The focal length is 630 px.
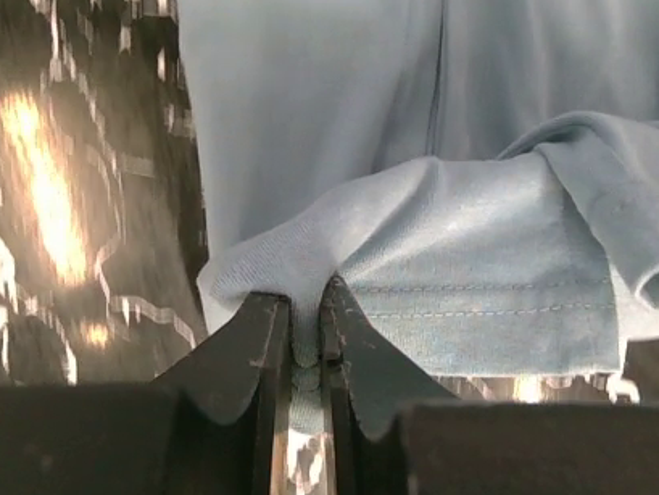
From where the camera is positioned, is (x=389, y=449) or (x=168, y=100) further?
(x=168, y=100)

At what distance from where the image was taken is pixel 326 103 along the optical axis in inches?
8.81

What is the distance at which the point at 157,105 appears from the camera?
0.238 metres

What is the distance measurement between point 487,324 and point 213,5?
5.66 inches

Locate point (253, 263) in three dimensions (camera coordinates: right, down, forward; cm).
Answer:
(-1.6, 0.3, 13.1)

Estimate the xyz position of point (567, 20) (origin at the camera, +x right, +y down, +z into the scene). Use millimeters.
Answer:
(92, -87, 237)

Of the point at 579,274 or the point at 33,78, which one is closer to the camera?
the point at 579,274

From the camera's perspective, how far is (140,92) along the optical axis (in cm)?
23.5

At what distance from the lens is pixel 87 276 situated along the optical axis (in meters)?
0.259

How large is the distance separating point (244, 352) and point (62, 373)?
213mm

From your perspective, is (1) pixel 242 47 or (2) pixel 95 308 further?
(2) pixel 95 308

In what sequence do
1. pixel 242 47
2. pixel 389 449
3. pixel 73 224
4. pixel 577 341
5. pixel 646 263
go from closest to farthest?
pixel 389 449 < pixel 646 263 < pixel 577 341 < pixel 242 47 < pixel 73 224

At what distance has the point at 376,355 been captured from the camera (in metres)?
0.093

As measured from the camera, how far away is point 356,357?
93 millimetres

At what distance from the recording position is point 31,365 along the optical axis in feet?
0.885

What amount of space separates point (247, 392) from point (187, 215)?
0.617 ft

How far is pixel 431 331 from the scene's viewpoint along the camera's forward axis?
186mm

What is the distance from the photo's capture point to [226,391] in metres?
0.078

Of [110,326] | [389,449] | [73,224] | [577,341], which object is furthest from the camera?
[110,326]

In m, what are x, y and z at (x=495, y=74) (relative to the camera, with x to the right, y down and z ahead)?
(0.063, -0.065, 0.235)

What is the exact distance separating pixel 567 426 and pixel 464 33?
0.218 metres

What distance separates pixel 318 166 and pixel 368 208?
0.083 m
